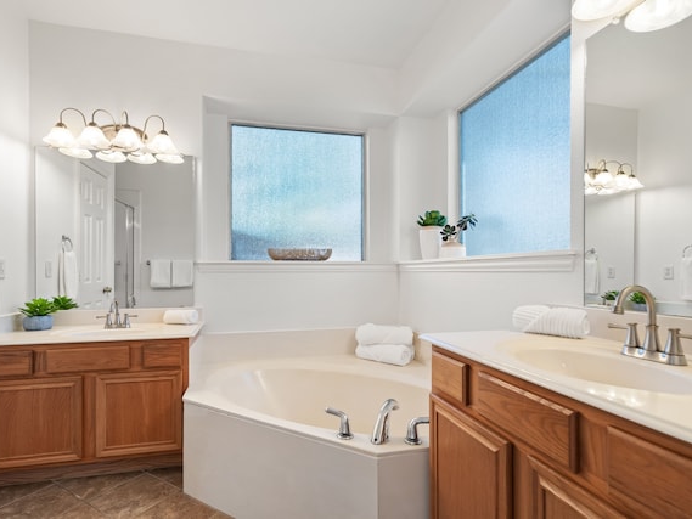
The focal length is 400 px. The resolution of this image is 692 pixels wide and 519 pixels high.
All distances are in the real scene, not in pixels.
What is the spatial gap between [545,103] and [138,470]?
296cm

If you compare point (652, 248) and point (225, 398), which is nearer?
point (652, 248)

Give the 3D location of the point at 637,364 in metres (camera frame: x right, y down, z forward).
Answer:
(0.80, 0.29, 1.14)

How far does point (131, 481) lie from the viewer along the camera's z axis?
2.09 m

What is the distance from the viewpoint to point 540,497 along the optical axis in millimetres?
995

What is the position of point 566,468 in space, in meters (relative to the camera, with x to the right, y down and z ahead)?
(0.49, 0.47, 0.92)

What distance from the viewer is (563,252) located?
1.67 metres

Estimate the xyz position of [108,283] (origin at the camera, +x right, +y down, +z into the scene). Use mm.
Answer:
(-1535, 157, 2562)

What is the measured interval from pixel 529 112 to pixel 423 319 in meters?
1.42

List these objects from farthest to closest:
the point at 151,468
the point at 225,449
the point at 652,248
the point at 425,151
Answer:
the point at 425,151, the point at 151,468, the point at 225,449, the point at 652,248

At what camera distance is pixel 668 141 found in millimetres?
1260

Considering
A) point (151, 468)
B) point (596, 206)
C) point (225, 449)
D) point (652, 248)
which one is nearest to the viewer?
point (652, 248)

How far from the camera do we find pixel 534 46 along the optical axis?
2.16m

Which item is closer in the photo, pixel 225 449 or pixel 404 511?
pixel 404 511

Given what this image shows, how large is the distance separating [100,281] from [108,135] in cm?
94

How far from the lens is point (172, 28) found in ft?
8.30

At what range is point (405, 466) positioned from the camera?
4.99 feet

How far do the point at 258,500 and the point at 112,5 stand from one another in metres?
2.78

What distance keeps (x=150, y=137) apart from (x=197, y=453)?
1979 millimetres

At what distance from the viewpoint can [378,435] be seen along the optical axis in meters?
1.57

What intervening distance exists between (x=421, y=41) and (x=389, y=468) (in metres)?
2.52

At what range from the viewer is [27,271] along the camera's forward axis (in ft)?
7.96

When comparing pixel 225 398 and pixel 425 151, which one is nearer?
pixel 225 398
